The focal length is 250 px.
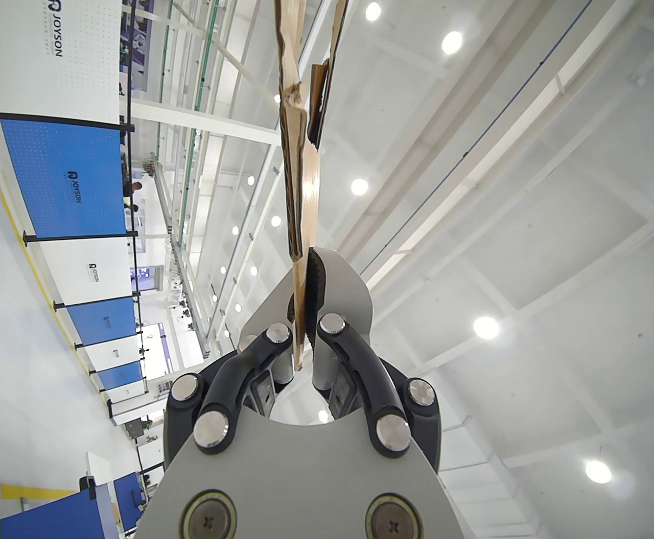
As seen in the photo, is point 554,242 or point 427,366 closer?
point 554,242

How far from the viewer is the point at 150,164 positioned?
19.246 feet

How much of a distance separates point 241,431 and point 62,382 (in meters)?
4.835

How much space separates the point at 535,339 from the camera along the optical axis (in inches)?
119.46

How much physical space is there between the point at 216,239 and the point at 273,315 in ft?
22.995

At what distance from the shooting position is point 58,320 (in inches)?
139.15

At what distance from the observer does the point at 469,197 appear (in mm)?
3118

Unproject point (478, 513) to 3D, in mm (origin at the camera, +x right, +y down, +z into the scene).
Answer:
(2977, 4340, 3917)

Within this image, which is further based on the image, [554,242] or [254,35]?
[254,35]

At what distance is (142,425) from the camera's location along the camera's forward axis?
5.851 meters

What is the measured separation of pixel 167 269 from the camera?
663.7 centimetres

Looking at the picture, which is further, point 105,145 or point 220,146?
point 220,146

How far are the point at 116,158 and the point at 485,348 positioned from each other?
5.346 metres

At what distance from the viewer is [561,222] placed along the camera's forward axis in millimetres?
2681

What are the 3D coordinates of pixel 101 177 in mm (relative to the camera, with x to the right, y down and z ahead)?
(-2297, -977, 2636)

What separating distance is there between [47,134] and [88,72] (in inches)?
28.51

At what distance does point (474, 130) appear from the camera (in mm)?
2917

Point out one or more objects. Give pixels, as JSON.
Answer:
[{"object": "carton", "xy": [301, 168]}]
